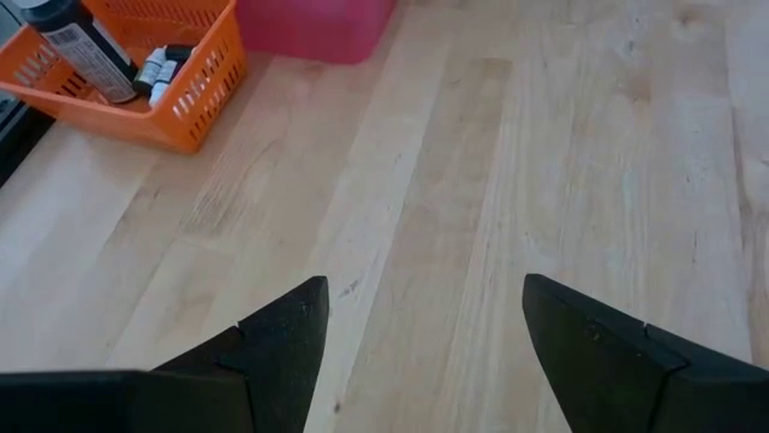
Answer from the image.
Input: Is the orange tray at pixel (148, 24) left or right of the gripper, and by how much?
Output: Roughly 20.6 cm left.
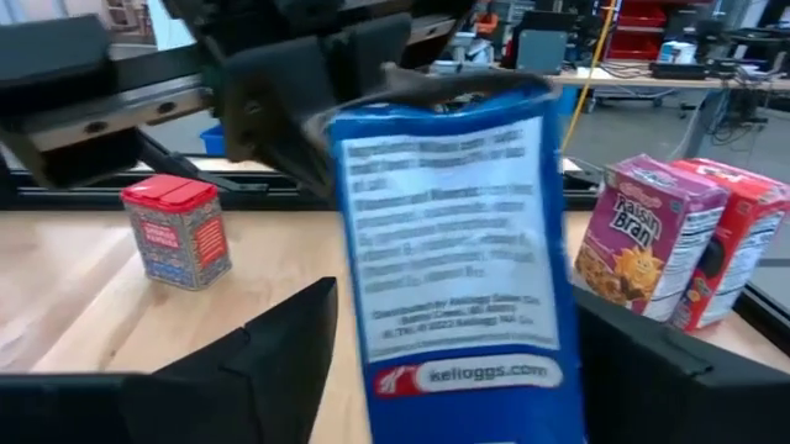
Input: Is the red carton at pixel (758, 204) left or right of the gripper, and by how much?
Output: Roughly 22.3 cm right.
